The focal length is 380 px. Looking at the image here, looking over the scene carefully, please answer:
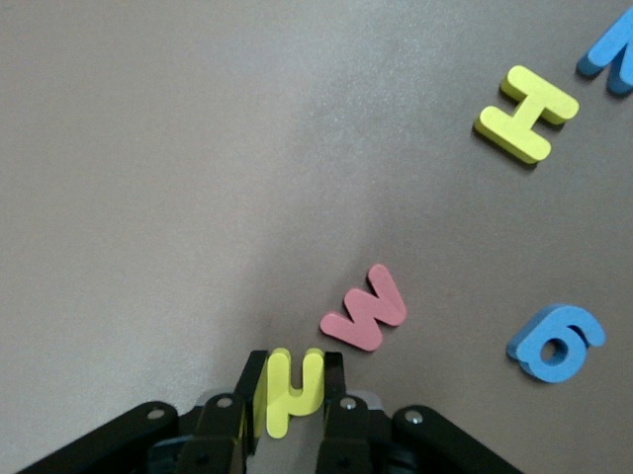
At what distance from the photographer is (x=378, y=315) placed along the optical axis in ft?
0.506

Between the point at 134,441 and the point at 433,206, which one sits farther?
the point at 433,206

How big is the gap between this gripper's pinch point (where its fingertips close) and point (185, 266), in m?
0.070

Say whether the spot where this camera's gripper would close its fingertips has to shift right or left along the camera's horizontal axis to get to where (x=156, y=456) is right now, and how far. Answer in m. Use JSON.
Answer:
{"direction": "left", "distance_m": 0.035}

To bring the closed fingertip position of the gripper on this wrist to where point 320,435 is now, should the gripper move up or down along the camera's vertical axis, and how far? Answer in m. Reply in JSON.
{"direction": "down", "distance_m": 0.019}

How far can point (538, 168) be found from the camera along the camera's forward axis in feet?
0.531

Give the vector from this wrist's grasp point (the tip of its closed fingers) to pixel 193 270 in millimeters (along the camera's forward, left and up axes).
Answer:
(0, 44, 50)

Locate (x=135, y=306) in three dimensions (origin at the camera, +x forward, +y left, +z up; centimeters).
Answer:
(16.4, 7.9, -2.8)

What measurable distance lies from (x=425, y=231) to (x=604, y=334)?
8.5 centimetres

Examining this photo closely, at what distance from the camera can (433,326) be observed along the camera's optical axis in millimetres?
160

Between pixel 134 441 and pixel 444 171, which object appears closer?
pixel 134 441

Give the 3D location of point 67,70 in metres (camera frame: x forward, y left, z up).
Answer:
(0.169, 0.112, 0.076)

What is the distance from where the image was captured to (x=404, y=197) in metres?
0.163

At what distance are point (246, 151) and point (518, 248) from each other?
0.403ft

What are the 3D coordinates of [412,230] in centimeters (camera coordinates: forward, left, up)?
(16.2, -4.0, 0.4)

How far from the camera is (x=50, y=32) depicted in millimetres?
170

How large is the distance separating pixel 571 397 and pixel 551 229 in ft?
0.230

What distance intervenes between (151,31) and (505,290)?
19.1 cm

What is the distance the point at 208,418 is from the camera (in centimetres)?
10.8

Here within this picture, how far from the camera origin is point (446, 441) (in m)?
0.099

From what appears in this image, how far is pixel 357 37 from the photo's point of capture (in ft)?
0.546

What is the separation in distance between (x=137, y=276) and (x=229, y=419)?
8.6 cm

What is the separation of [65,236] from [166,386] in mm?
79

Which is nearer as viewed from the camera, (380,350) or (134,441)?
(134,441)

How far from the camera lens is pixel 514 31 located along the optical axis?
6.49 inches
